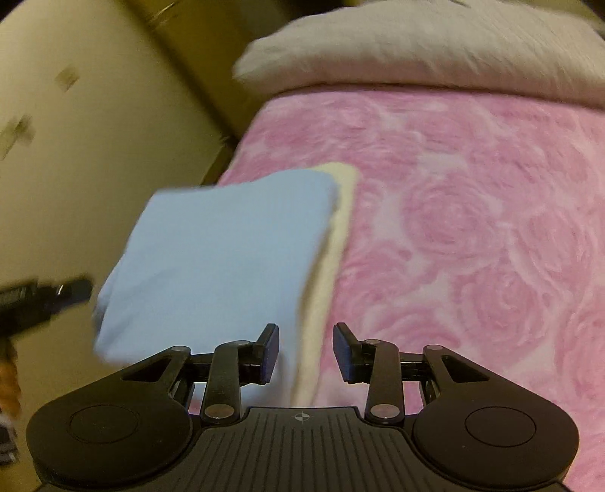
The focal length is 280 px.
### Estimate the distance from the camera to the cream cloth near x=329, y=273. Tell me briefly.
The cream cloth near x=329, y=273 sits 28.4cm from the camera.

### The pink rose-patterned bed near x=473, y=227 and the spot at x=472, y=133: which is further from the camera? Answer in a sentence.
Of the pair the pink rose-patterned bed near x=473, y=227 and the spot at x=472, y=133, the one farther out is the spot at x=472, y=133.

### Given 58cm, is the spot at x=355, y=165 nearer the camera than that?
Yes

